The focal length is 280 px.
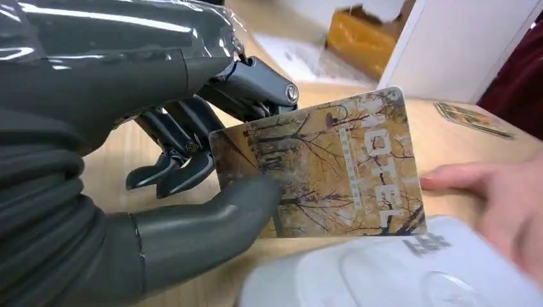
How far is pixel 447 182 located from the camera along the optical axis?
23.0 centimetres

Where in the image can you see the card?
(326, 169)

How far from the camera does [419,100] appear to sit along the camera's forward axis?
1.359 feet

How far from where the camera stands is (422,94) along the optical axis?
0.420 m

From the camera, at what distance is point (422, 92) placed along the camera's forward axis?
1.363 ft
